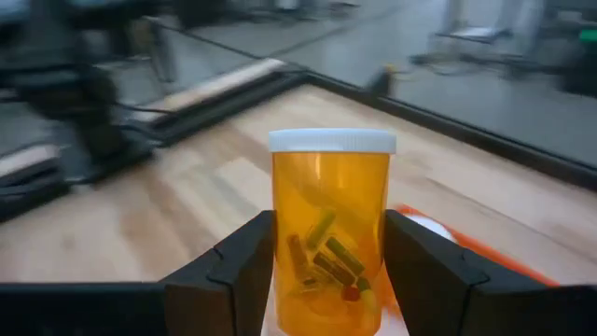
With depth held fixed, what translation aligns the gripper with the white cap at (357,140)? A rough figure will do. Right 1 cm, up 3 cm
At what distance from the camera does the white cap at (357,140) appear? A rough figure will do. 9 cm
